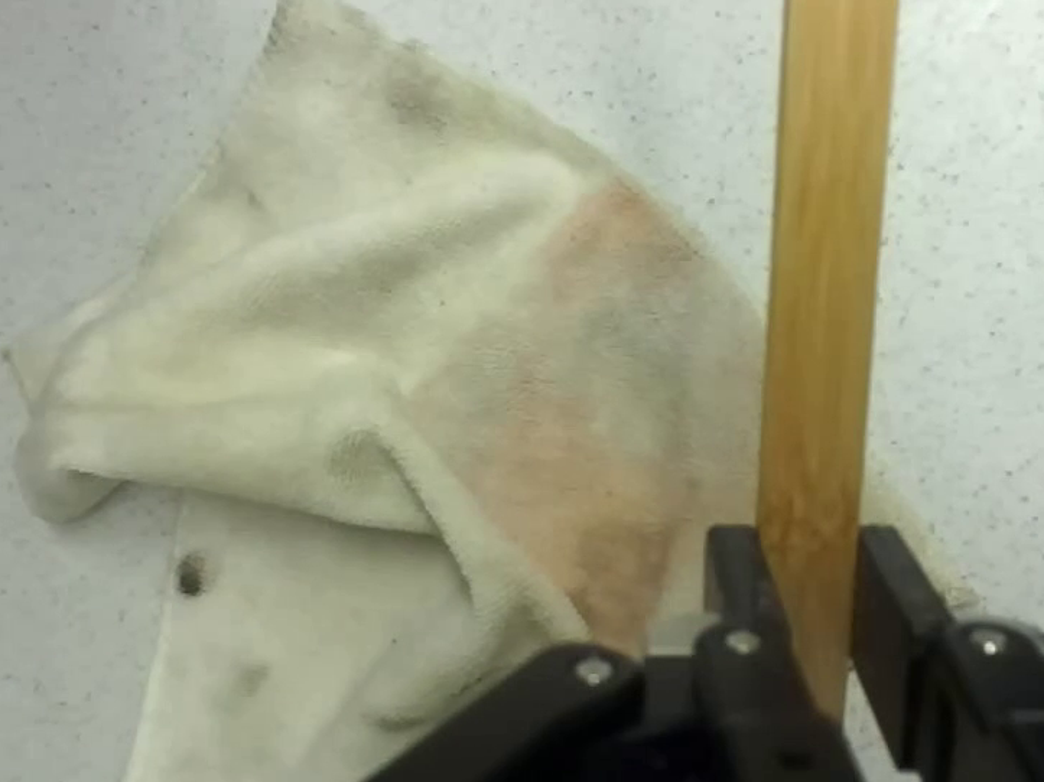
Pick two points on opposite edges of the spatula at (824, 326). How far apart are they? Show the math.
Actual size ≈ 1.5 cm
Edge pixels: (768, 323), (872, 330)
Size in pixels = √((872 − 768)² + (330 − 323)²) = 104 px
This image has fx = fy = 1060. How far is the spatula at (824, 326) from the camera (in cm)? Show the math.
Depth = focal length × actual size ÷ size in pixels = 1060 × 1.5 ÷ 104 = 15.3 cm
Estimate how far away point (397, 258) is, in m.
0.33
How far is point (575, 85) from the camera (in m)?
0.33
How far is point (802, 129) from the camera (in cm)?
15.2
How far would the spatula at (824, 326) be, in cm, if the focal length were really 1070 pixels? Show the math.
Depth = focal length × actual size ÷ size in pixels = 1070 × 1.5 ÷ 104 = 15.4 cm
